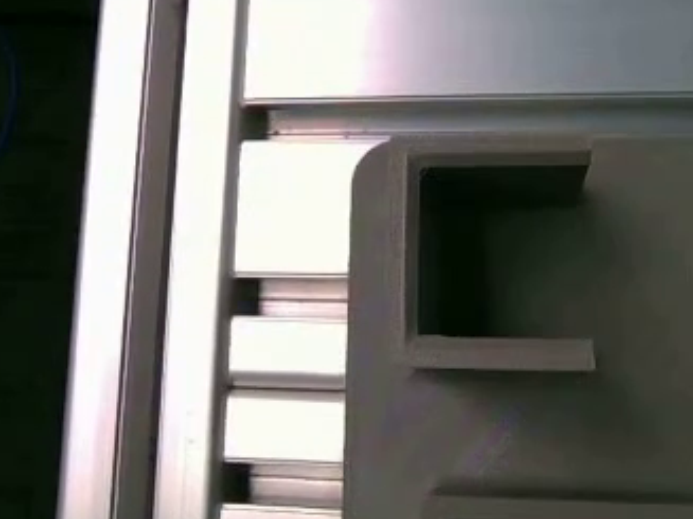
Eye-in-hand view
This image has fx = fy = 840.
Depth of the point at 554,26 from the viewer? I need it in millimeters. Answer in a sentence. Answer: Along the camera's viewing axis, the point at 554,26 is 175 millimeters out.
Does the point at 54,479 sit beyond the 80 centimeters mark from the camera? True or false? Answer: true
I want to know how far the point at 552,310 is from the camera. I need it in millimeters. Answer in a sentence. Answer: The point at 552,310 appears at a camera distance of 161 millimeters.
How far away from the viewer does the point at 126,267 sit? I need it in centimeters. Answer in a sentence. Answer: The point at 126,267 appears at a camera distance of 18.5 centimeters.
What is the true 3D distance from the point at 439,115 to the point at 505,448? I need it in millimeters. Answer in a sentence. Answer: The 3D distance between the point at 439,115 and the point at 505,448 comes to 70 millimeters.
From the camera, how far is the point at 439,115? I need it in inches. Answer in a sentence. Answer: The distance between the lens and the point at 439,115 is 7.0 inches.
